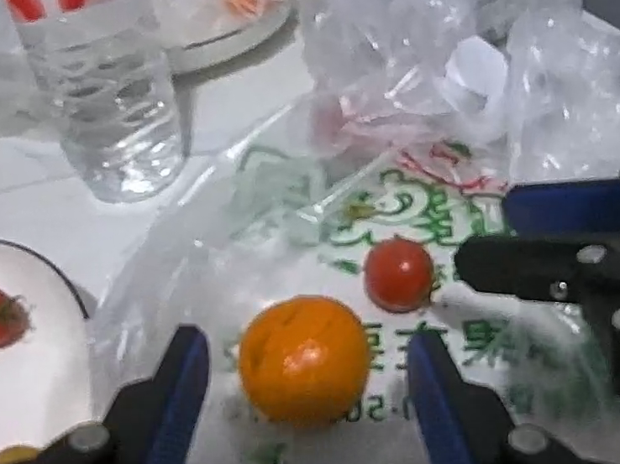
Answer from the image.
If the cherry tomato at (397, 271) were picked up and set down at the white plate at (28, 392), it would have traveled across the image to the left.
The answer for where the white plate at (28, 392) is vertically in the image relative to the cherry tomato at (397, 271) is down.
